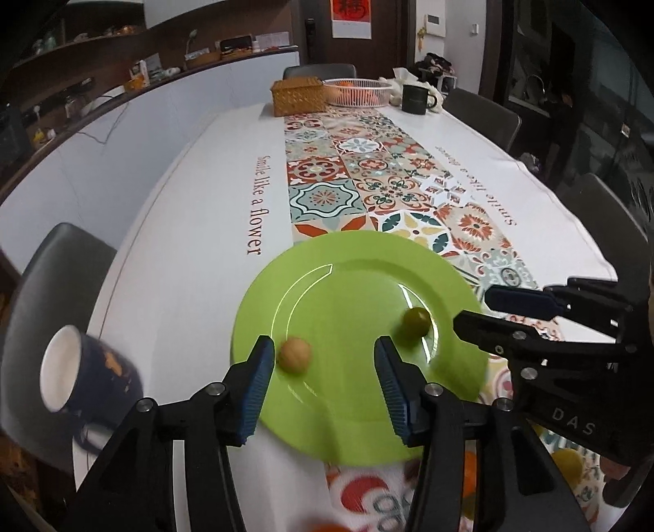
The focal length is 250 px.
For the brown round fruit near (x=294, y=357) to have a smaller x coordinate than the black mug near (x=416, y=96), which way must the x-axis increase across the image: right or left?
right

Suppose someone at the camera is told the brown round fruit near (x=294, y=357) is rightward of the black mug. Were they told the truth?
no

